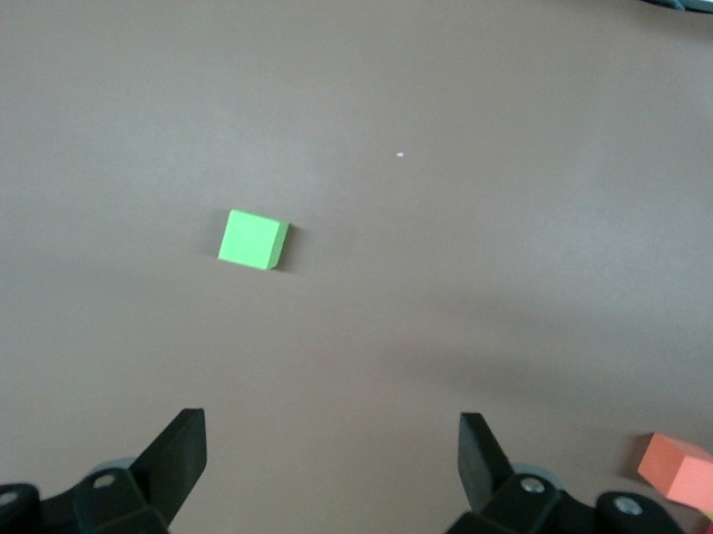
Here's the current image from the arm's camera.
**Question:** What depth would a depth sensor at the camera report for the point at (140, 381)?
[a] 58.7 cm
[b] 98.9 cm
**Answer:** a

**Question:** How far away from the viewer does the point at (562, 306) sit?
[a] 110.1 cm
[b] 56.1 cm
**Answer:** b

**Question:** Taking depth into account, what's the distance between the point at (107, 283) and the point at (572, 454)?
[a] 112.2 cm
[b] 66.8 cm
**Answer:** b

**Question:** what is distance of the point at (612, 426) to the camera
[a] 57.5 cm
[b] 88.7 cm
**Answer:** a

